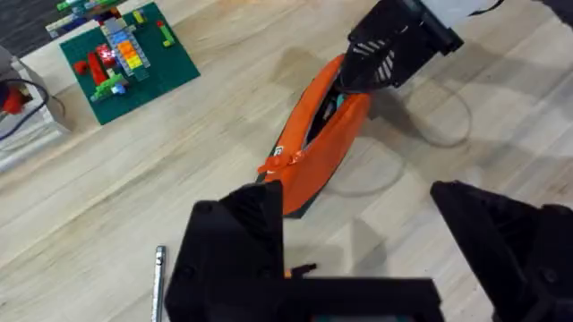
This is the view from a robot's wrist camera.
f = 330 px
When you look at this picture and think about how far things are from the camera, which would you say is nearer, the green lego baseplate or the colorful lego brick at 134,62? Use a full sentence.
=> Looking at the green lego baseplate and the colorful lego brick at 134,62, the camera sits closer to the colorful lego brick.
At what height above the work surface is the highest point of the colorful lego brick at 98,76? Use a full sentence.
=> Measured up from the work surface, the highest point of the colorful lego brick at 98,76 is at 1.9 centimeters.
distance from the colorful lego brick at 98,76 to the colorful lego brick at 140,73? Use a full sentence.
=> The distance separating the colorful lego brick at 98,76 and the colorful lego brick at 140,73 is roughly 9.5 centimeters.
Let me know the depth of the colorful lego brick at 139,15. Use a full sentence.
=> The colorful lego brick at 139,15 sits 50.3 centimeters from the camera.
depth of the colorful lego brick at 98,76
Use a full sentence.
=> The distance from the camera to the colorful lego brick at 98,76 is 47.2 centimeters.
